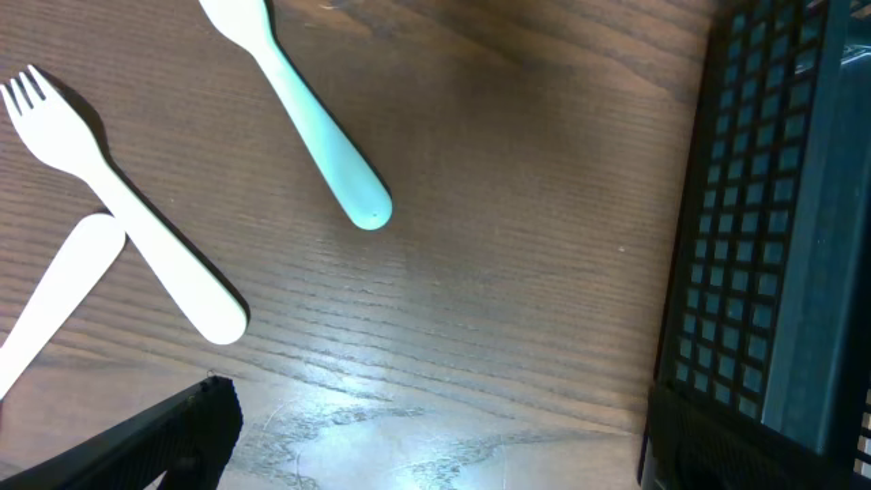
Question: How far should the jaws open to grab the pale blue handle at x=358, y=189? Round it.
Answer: 0.02 m

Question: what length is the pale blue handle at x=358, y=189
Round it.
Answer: 0.10 m

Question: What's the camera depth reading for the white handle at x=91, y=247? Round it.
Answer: 0.21 m

